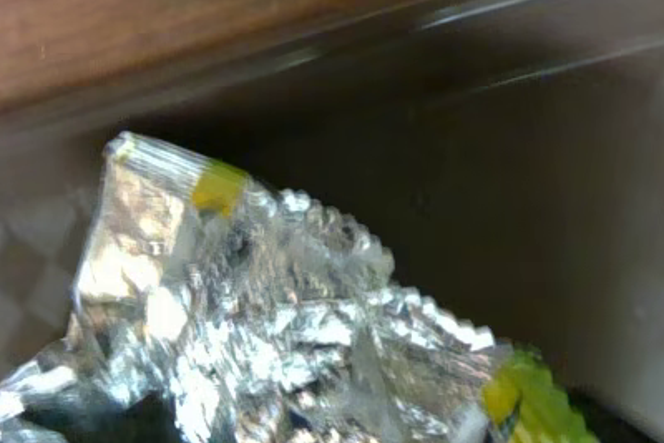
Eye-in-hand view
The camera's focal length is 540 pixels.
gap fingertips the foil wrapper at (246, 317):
3.2 centimeters.
